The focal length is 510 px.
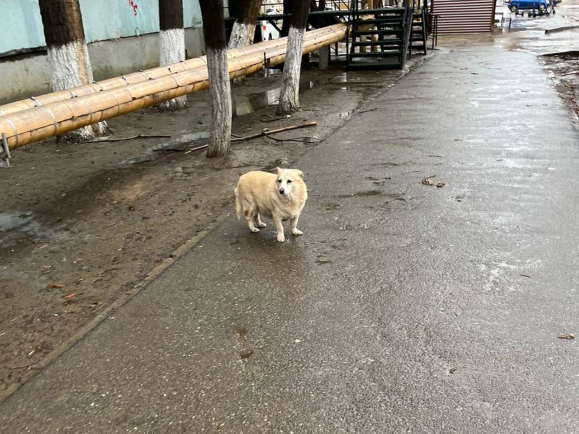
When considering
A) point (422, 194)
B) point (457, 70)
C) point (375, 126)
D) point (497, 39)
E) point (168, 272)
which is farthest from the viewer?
point (497, 39)

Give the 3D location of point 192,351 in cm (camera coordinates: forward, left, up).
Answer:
(366, 70, -97)

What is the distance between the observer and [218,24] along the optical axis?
7688 millimetres

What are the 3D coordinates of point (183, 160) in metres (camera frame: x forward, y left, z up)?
(8.23, 1.71, 0.91)

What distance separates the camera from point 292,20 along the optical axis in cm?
1076

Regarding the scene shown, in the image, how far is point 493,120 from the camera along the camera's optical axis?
995 cm

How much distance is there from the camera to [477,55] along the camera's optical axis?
19.3m

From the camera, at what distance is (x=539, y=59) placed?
58.1 ft

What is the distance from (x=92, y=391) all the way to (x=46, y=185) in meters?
4.95

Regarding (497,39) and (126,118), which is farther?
(497,39)

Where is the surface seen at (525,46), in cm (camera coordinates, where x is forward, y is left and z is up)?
(2164, -1005, 727)

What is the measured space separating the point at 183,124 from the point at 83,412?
8.50 m

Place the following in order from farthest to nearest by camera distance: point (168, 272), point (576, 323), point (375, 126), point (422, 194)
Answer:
1. point (375, 126)
2. point (422, 194)
3. point (168, 272)
4. point (576, 323)

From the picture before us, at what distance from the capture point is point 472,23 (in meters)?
28.3

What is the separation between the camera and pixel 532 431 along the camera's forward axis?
282cm

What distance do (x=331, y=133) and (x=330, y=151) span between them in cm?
126

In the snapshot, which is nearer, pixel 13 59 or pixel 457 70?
pixel 13 59

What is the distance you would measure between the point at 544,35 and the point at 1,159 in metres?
27.7

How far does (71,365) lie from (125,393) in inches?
22.7

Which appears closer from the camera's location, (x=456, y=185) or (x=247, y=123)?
(x=456, y=185)

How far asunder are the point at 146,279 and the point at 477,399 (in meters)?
3.00

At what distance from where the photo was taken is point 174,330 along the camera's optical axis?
12.9 feet

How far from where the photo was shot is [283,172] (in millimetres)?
4914
